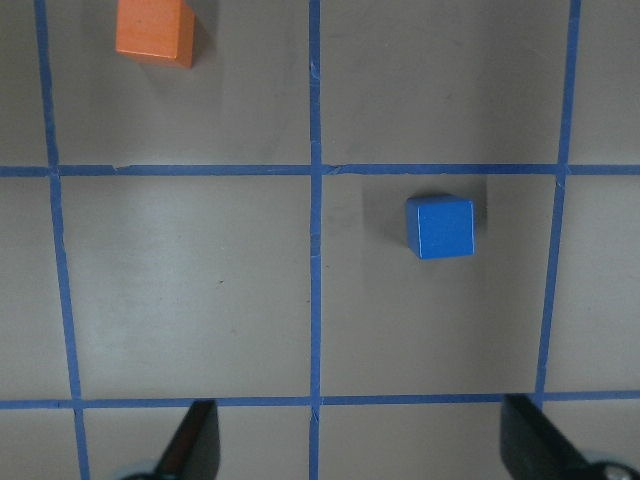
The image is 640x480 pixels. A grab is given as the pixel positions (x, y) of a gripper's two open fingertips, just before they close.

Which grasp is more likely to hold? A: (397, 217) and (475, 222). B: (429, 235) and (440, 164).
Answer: A

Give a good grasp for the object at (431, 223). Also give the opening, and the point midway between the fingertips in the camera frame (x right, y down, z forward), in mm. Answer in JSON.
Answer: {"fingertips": [[394, 233], [478, 215]], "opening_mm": 80, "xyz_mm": [107, -14, 435]}

